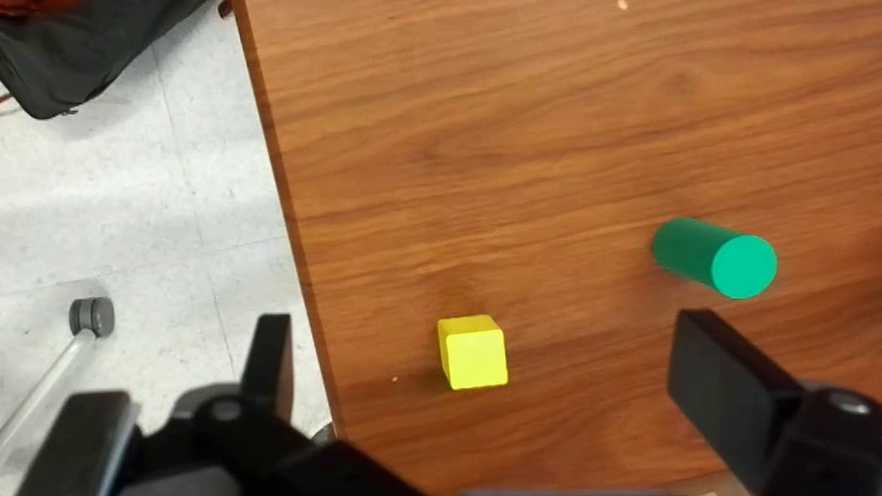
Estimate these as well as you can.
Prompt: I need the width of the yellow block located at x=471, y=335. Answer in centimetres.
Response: 3.3 centimetres.

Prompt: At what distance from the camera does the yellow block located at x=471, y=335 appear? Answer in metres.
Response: 0.365 metres.

